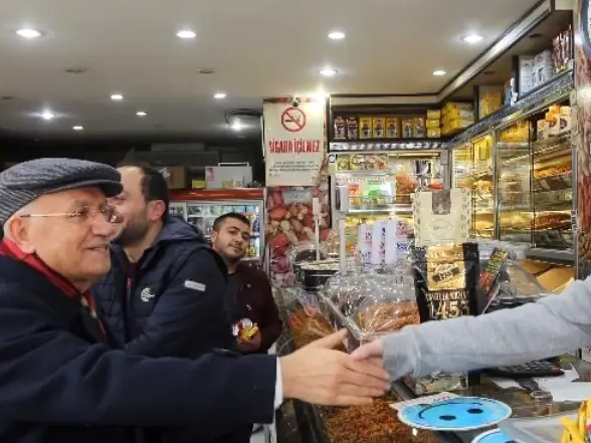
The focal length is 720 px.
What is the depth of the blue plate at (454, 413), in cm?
180.6
